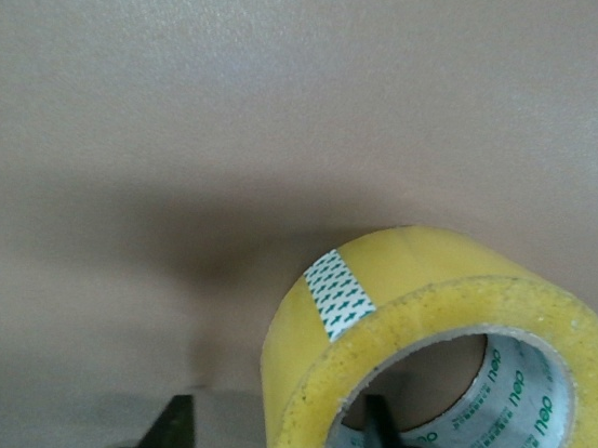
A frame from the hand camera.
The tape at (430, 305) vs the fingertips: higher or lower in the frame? Higher
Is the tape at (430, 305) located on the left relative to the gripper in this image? No
